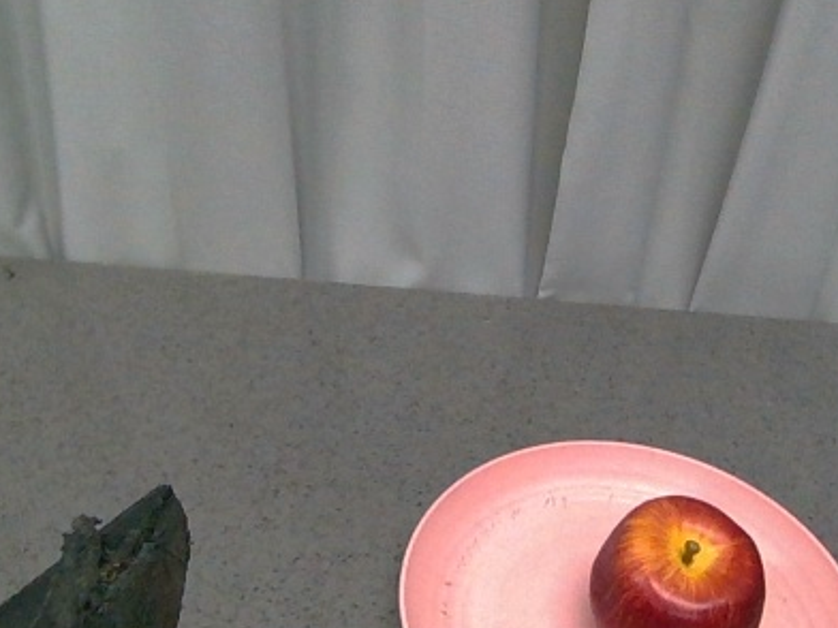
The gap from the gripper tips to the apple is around 0.29 m.
